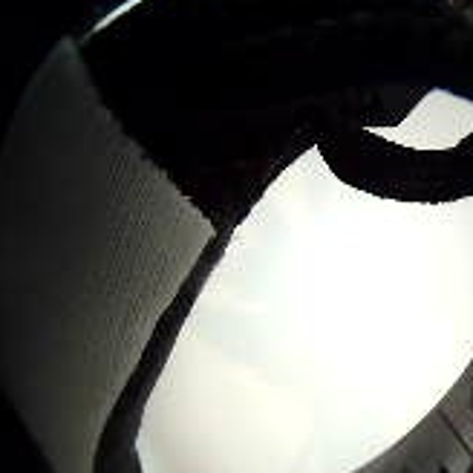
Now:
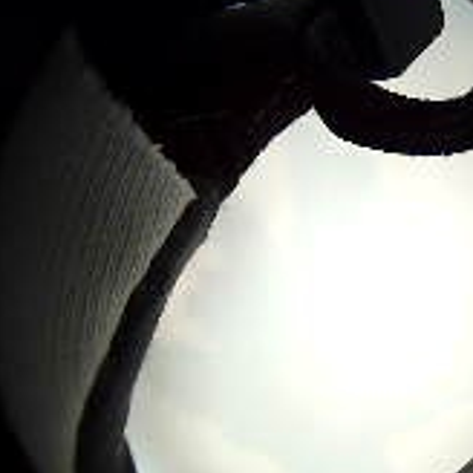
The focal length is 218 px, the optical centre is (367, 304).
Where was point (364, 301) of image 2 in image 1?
[252, 363]
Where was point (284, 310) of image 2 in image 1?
[199, 370]
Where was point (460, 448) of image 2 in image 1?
[354, 457]
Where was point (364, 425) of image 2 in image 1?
[265, 440]
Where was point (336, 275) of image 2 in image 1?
[230, 346]
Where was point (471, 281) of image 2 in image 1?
[347, 338]
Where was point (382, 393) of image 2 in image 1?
[274, 420]
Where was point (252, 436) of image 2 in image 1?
[194, 444]
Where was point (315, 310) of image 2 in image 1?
[219, 369]
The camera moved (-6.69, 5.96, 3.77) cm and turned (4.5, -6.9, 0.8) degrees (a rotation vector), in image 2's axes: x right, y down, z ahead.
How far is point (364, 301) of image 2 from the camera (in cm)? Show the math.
In image 1: (252, 363)
Lens distortion: too large to triangulate
Estimated depth ≈ 11.8 cm
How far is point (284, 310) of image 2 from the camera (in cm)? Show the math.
In image 1: (199, 370)
Lens distortion: too large to triangulate
Estimated depth ≈ 10.6 cm
